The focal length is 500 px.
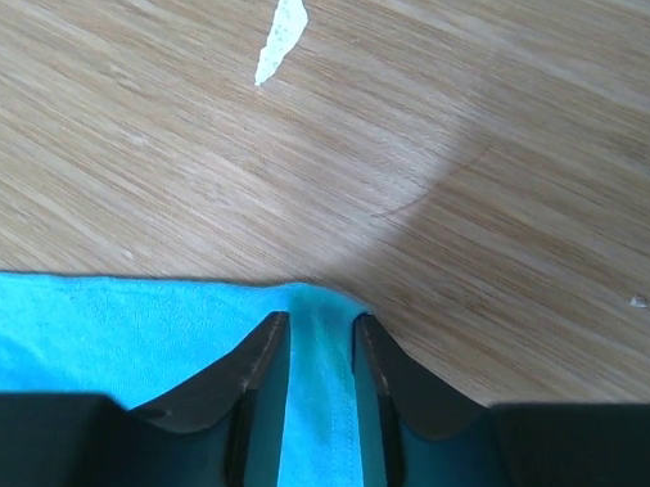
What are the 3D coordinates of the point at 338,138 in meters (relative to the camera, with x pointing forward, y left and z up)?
(0.143, -0.004, 0.029)

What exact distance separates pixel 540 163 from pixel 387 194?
4.0 centimetres

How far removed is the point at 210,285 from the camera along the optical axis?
0.17 metres

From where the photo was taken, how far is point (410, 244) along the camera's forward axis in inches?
5.56

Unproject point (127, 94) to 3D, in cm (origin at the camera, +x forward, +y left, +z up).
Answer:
(16.7, 6.5, 4.9)

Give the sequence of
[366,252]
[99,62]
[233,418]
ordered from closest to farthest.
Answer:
[233,418] → [366,252] → [99,62]

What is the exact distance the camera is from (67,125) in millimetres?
180

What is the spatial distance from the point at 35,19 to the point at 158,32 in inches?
2.08

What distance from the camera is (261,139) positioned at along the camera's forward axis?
5.98 inches

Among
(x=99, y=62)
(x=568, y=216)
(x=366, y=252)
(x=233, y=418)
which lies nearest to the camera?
(x=233, y=418)

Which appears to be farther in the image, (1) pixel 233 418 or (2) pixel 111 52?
(2) pixel 111 52

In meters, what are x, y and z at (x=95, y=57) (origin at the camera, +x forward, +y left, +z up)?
(0.169, 0.076, 0.062)

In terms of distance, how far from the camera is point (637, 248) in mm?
119

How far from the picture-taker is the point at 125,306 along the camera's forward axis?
0.615 ft

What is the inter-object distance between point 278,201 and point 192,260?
40mm

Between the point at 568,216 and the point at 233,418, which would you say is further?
the point at 568,216

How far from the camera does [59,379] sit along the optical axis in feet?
0.69

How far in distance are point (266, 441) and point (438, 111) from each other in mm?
90

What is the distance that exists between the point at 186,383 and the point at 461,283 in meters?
0.08

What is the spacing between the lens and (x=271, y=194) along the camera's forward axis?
0.15 m

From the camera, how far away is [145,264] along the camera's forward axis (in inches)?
7.10

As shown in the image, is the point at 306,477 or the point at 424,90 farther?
the point at 306,477

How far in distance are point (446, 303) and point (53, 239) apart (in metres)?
0.15
